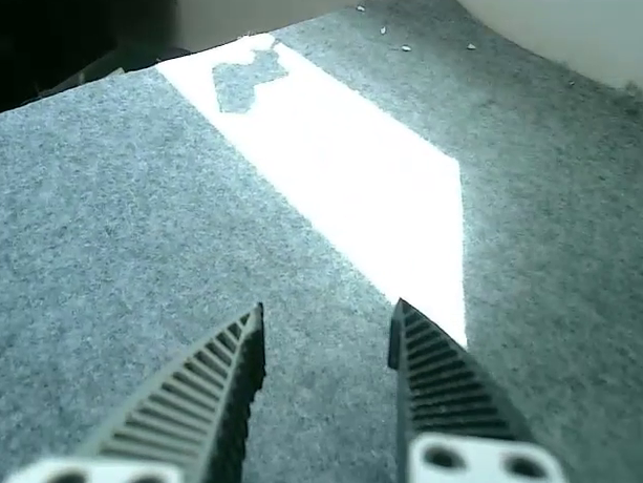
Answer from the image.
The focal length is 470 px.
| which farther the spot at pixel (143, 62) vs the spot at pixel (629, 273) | the spot at pixel (143, 62) |
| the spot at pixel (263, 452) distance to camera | 22 cm |
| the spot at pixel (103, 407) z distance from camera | 22 cm |
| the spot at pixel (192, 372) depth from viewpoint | 10 cm |
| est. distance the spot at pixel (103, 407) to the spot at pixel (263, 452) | 8 cm |
